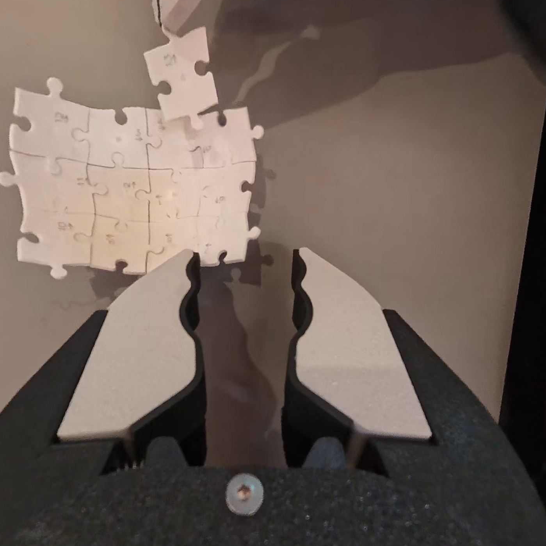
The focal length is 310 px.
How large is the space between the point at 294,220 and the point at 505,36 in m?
0.161

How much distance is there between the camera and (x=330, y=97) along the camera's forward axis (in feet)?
0.576

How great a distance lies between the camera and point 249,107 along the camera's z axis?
6.70 inches

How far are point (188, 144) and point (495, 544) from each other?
0.159 metres

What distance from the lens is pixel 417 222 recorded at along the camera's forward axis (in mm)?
173

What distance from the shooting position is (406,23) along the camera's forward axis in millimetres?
185

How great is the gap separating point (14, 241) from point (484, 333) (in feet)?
0.798

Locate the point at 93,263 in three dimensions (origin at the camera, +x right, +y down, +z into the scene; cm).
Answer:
(-7.9, -0.4, 13.2)

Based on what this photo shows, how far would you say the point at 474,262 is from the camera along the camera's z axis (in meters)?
0.173

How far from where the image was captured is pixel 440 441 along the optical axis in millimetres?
62

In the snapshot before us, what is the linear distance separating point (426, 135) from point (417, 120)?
1.0 centimetres

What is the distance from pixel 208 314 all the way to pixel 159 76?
0.351ft

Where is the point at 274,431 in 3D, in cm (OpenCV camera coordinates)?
(0.0, 7.7, 15.3)

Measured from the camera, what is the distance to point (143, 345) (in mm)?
78

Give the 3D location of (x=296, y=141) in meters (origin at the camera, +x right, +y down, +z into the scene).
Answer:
(0.011, -0.071, 0.171)

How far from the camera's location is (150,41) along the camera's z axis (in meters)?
0.168

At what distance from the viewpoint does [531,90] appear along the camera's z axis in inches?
7.38

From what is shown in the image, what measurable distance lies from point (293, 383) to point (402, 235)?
12.5 centimetres
